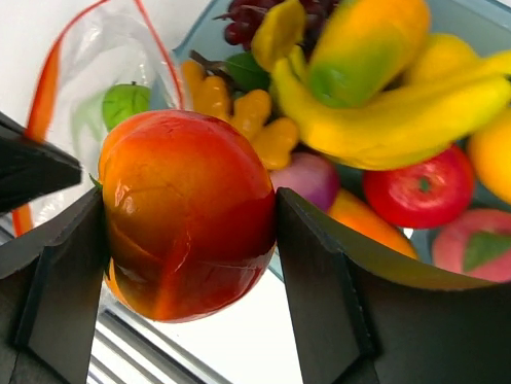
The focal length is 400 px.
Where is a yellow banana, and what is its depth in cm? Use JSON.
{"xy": [409, 124], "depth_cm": 24.5}
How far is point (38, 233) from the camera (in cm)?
9.9
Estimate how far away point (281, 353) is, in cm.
38.8
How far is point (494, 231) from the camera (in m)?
0.278
